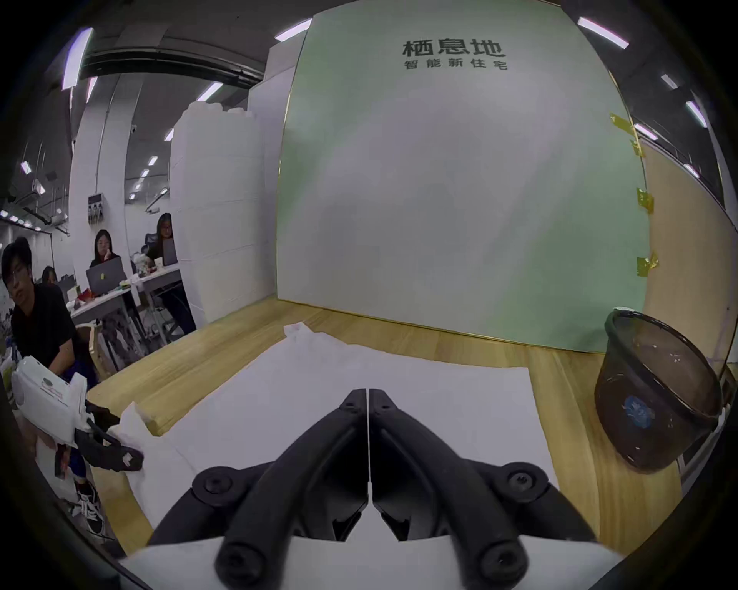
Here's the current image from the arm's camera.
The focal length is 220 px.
Which is more close to camera, the point at (514, 270) or the point at (324, 125)?
The point at (514, 270) is closest.
Which one's further back, the point at (307, 371) or the point at (225, 178)?
The point at (225, 178) is further.
How much farther off is the point at (240, 222) than the point at (506, 331)?
The point at (240, 222) is 13.9 centimeters farther back.
I'd like the distance from the camera to the point at (309, 262).
The point at (309, 262) sits about 63.1 centimeters away.
